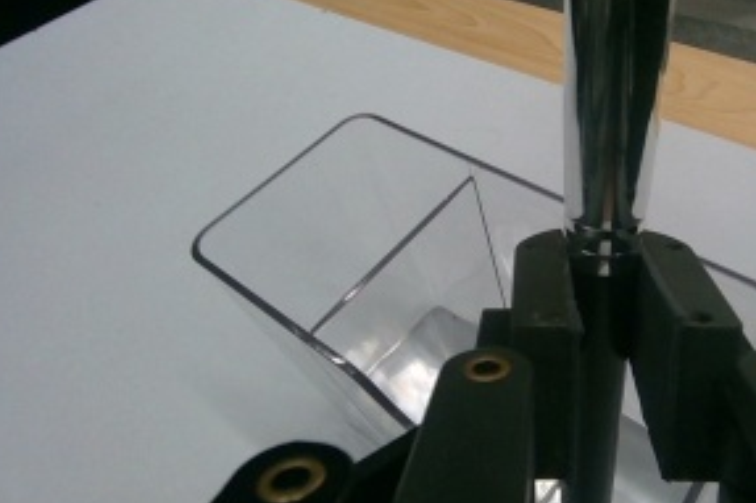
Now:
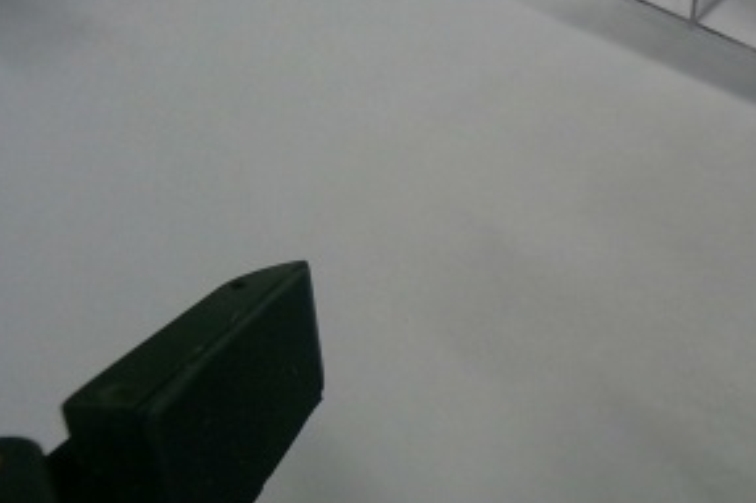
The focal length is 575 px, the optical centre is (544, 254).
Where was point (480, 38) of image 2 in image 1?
[176, 485]
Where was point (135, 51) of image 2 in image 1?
out of view
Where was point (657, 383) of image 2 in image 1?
out of view
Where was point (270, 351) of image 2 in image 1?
on the gripper
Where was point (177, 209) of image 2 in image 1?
out of view
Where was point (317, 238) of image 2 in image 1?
out of view
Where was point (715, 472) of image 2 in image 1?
out of view
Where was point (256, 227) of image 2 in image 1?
out of view
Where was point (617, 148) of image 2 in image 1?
out of view
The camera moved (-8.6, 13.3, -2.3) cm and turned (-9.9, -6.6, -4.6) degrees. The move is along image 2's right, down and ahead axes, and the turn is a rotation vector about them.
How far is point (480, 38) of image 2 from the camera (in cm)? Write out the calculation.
Same point in image 1: (176, 485)
Lens distortion: small
Without the rotation = (176, 485) rotated by (9.9, 6.6, 4.6) degrees = (266, 342)
Disparity in y = 342 - 38 = 304 px
Pixels from centre = 342 - 254 = 88 px
Depth = (focal length · move down - pixels from centre · move ahead) / disparity = (575 · 13.3 - 88 · (-2.3)) / 304 = (7647.5 - (-202.4)) / 304 = 7849.9 / 304 = 25.8 cm
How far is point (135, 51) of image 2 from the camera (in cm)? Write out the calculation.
Same point in image 1: out of view, so can't triangulate
Depth ≈ 28.8 cm
